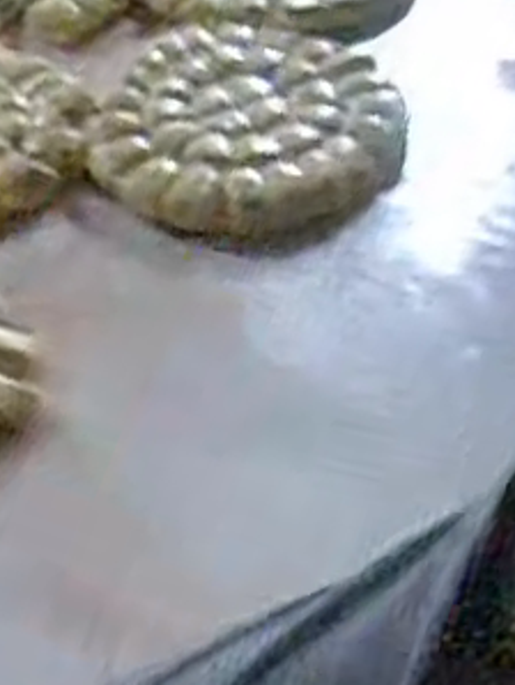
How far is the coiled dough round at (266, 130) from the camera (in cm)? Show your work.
Edge pixels: (88, 130), (406, 130)
Real span: about 25.8 cm
Span in the image = 406 - 88 = 318 px
Focal length: about 1340 px
Depth = focal length * real span / span in the image = 1340 * 25.8 / 318 = 108.7 cm
